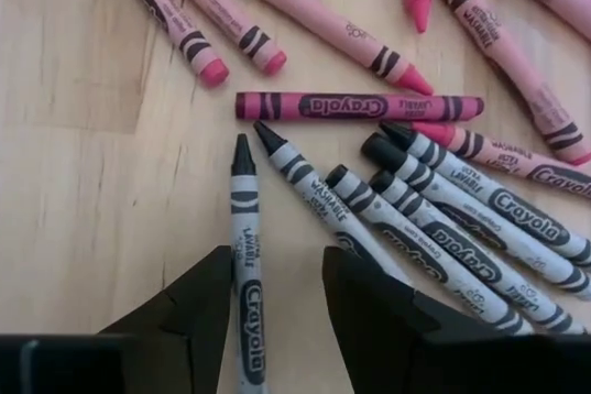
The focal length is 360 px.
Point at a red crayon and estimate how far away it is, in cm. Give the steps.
Position in the image: (260, 106)
Edge pixels: (236, 106), (483, 106)
Apparent span = 483 − 236 = 247 px
True span ≈ 8.1 cm
Distance from the camera = focal length × true span ÷ apparent span = 360 × 8.1 ÷ 247 = 11.8 cm
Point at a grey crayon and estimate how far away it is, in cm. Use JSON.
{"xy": [484, 304], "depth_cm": 10.6}
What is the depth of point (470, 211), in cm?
11.0
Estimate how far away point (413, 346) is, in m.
0.060
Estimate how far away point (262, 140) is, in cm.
11.0
